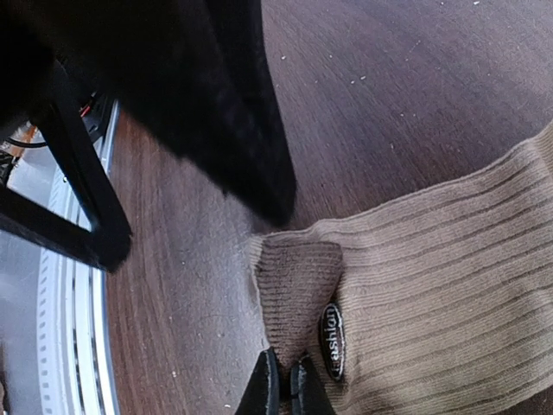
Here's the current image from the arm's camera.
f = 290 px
- To protect a centred gripper from the tan sock located at [444, 293], on which side should a bumper pad go, left or right?
- Right
- Relative to the tan sock located at [444, 293], is the camera's pointing error a leftward one?
- Yes
